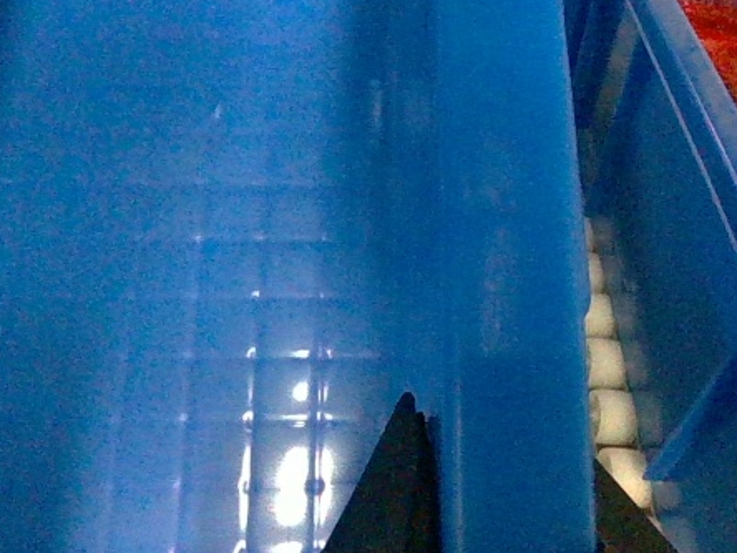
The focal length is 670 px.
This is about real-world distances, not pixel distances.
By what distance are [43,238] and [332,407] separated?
11.8 cm

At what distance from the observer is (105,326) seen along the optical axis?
0.756 feet

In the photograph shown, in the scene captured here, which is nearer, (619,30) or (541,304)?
(541,304)

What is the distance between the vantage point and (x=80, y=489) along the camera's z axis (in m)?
0.213

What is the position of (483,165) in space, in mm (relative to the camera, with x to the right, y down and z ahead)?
(13, -13, 76)

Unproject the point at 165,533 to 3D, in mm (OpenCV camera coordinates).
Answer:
(-61, 78, 207)

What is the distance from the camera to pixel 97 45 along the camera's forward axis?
26.5 centimetres

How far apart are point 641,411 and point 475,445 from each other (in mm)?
272

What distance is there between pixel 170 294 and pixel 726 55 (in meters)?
0.366

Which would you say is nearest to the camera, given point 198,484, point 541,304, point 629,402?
point 541,304

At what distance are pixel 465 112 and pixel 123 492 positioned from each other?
0.181 m

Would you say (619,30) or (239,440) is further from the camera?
(619,30)

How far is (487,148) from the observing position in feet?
0.249

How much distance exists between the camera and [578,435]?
69 millimetres

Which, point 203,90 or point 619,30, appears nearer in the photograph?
point 203,90

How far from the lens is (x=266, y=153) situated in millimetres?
251

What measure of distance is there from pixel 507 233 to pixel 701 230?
0.675 ft

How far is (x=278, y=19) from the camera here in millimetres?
268

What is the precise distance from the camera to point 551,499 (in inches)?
2.73

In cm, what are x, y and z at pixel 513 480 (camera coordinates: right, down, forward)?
(1.5, 2.2, 7.0)

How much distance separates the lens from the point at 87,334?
0.753 ft

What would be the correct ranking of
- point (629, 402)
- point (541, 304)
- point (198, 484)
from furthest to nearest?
point (629, 402) → point (198, 484) → point (541, 304)

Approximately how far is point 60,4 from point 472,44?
0.247 m
